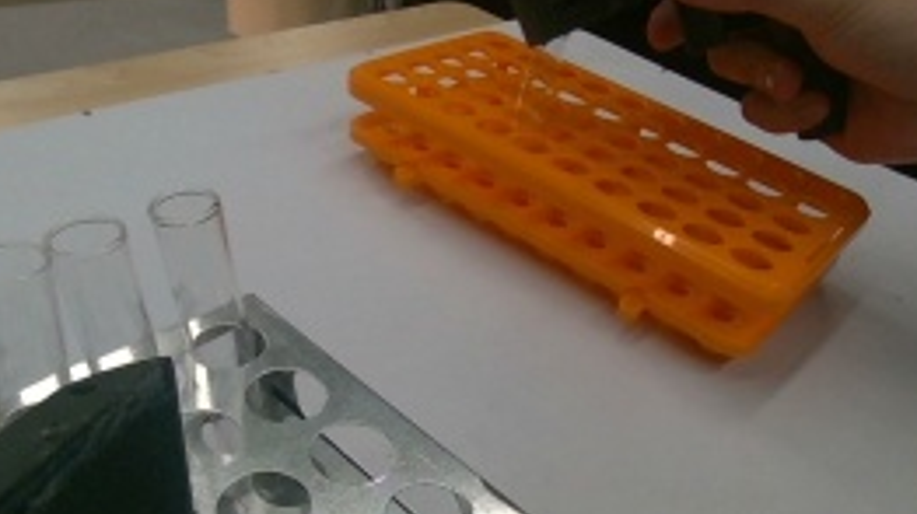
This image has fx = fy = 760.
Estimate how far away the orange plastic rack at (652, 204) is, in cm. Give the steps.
Actual span ≈ 24.0 cm
Edge pixels: (353, 77), (811, 287)
Span in pixels = sqrt((811 - 353)^2 + (287 - 77)^2) = 504 px
Distance = focal length * actual span / span in pixels = 760 * 24.0 / 504 = 36.2 cm
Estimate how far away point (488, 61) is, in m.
0.422
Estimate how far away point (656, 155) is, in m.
0.365
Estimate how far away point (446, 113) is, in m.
0.363
